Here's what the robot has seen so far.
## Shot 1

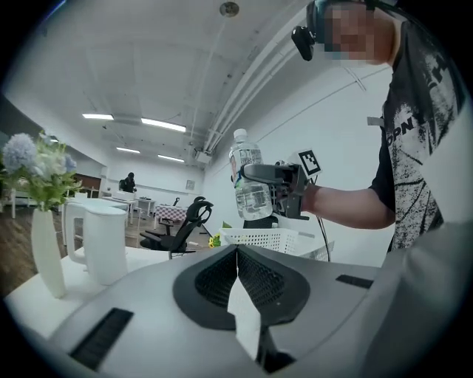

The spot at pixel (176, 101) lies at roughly 2.41 meters from the camera.
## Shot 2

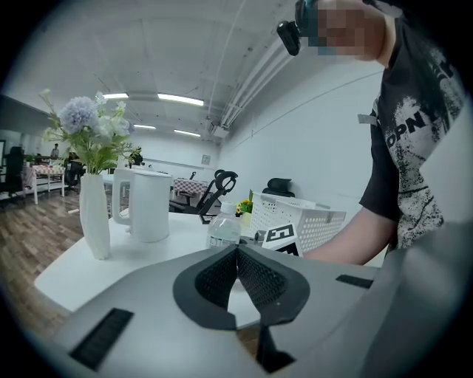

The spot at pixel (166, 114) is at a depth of 3.89 meters.
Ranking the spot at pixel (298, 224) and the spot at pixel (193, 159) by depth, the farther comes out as the spot at pixel (193, 159).
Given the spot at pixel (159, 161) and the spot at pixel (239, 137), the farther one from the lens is the spot at pixel (159, 161).
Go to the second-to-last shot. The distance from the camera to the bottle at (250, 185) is 0.20 meters.
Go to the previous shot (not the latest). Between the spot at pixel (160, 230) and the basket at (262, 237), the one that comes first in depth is the basket at (262, 237).
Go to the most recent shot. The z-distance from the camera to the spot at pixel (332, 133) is 0.79 meters.
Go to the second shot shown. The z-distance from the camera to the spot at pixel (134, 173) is 0.26 meters.
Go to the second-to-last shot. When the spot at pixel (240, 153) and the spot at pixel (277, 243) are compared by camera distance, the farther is the spot at pixel (277, 243).
